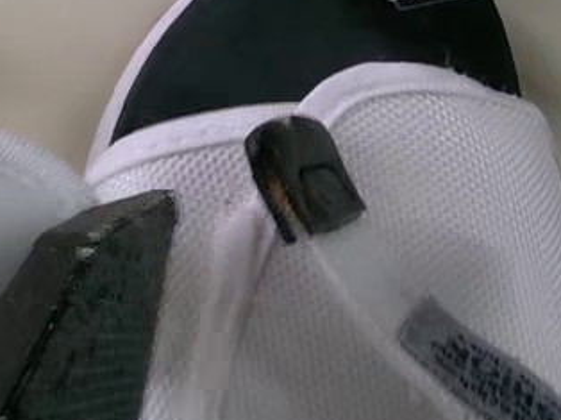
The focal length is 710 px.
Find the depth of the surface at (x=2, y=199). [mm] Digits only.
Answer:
90
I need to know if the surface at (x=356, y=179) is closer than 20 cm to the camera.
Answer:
Yes
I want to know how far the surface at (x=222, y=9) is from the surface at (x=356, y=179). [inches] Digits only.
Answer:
1.9
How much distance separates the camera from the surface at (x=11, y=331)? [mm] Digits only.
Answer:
66
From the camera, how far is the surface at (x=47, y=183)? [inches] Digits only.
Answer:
3.7
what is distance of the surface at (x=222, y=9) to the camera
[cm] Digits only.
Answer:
14.0
